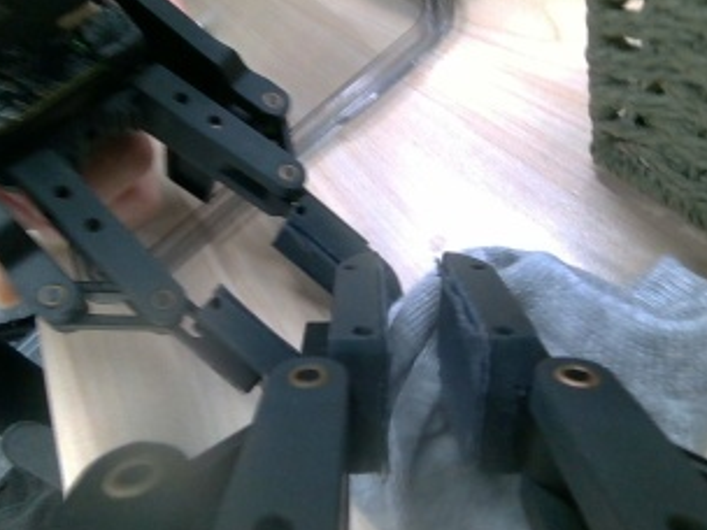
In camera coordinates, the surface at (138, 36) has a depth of thirteen centimetres.
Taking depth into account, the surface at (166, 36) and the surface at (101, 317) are eight centimetres apart.
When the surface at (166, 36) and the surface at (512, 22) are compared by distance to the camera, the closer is the surface at (166, 36).
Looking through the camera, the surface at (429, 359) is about eleven centimetres away.
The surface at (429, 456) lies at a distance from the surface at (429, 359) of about two centimetres.
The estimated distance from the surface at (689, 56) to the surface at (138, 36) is thirteen centimetres.
